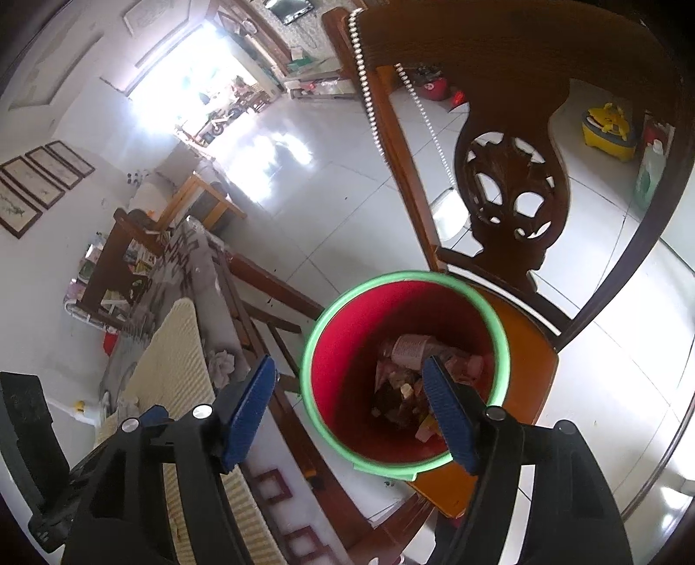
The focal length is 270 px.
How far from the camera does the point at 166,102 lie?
302.8 cm

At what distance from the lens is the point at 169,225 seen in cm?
175.6

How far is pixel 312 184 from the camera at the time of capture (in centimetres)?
176.3

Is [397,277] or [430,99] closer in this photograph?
[397,277]

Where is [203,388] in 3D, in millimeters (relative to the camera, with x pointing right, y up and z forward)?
(-202, -133, 317)

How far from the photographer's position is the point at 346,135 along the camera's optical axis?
1854 mm

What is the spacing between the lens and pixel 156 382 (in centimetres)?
40.1

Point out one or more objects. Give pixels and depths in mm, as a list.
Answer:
- tiled floor (304,183): 1822 mm
- tissue (222,365): 326 mm
- orange-brown seat (530,365): 418 mm

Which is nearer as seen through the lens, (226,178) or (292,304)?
(292,304)

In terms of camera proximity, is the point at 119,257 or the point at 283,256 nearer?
the point at 119,257

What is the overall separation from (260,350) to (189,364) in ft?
0.407

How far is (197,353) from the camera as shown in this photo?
350 mm

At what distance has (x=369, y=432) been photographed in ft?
1.174

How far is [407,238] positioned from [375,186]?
0.455 metres

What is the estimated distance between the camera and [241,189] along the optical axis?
2420mm

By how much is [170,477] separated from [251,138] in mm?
3890

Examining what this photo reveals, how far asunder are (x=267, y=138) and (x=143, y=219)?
185.1cm

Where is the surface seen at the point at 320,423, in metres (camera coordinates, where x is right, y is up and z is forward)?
(-0.033, -0.157, 0.293)
